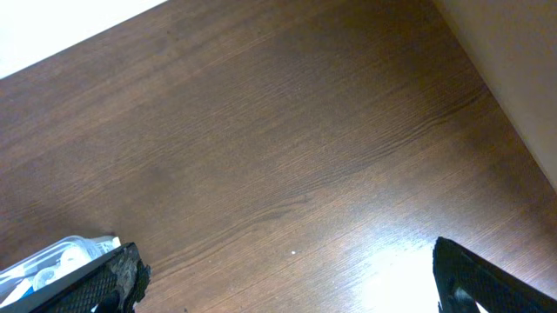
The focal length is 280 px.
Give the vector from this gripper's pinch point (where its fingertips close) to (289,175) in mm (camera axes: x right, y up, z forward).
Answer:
(22, 3, 366)

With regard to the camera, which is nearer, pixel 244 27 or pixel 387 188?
pixel 387 188

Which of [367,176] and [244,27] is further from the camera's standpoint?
[244,27]

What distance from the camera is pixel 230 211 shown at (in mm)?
450

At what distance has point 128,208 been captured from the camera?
446mm

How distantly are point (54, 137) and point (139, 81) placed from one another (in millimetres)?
165

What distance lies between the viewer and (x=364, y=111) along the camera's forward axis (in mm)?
480

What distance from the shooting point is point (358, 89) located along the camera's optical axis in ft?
1.590

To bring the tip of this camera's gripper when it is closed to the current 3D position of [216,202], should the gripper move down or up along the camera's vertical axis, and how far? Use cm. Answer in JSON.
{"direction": "down", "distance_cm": 4.0}

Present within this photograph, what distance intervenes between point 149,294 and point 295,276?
226 millimetres

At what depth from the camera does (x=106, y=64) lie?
18.81 inches

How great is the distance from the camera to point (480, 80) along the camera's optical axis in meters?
0.494

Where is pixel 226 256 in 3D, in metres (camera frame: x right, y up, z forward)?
(-0.077, -0.158, 0.441)

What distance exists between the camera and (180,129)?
46.6 centimetres

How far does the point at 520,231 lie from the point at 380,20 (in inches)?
16.90

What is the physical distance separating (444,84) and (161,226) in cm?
53.3

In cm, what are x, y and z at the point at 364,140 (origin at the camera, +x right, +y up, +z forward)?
(14.8, 2.5, 47.3)

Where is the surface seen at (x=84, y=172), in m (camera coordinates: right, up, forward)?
(-0.308, -0.028, 0.451)

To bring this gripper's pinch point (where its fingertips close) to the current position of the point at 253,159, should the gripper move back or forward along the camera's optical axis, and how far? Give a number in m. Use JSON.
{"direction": "forward", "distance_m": 0.368}

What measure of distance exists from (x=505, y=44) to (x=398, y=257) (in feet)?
1.239

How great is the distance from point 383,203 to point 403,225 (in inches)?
1.89

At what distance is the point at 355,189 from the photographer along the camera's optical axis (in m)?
0.461

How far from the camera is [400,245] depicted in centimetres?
45.2

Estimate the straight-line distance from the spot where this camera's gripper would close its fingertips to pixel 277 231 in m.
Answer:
0.364
